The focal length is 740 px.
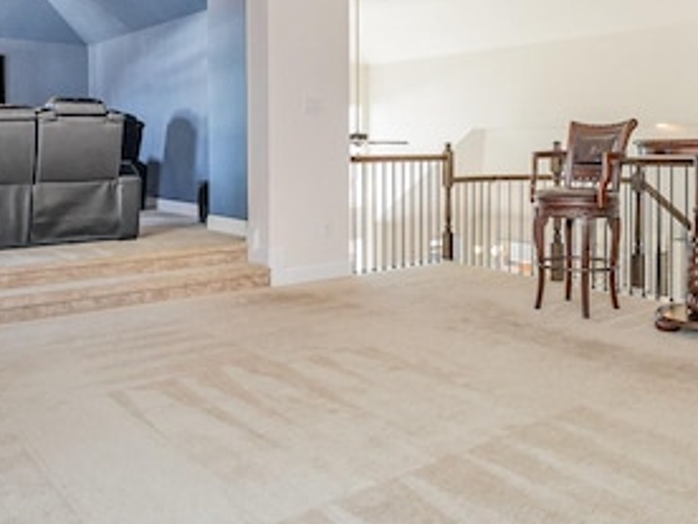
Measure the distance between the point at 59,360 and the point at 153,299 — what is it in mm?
1261

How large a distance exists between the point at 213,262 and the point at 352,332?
184cm

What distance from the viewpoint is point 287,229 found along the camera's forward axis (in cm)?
541

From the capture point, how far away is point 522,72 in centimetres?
954

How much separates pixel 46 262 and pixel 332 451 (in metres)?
3.22

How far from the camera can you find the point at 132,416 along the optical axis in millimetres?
2912

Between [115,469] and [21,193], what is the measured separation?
383 cm

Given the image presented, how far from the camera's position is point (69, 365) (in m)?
3.57

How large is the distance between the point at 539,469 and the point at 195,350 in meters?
1.95

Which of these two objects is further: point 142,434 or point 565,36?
point 565,36

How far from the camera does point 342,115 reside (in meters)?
5.54

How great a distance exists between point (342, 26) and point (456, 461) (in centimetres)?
387

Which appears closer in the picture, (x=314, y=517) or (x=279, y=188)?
(x=314, y=517)

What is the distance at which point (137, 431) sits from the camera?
2764mm

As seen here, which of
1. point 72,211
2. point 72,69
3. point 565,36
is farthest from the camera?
point 72,69

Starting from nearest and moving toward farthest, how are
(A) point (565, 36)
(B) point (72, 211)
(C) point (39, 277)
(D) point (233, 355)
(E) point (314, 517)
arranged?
(E) point (314, 517) < (D) point (233, 355) < (C) point (39, 277) < (B) point (72, 211) < (A) point (565, 36)

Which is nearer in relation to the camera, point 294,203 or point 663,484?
point 663,484

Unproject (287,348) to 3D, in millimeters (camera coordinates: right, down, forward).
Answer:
(-295, 402, 3788)

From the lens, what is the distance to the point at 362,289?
17.2 ft

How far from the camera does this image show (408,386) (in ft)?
10.4

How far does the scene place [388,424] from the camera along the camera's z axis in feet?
9.08

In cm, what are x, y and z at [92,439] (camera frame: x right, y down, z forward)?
(-87, 58, 271)

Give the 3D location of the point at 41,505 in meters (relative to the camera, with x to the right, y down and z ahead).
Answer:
(-0.84, 0.65, 2.24)
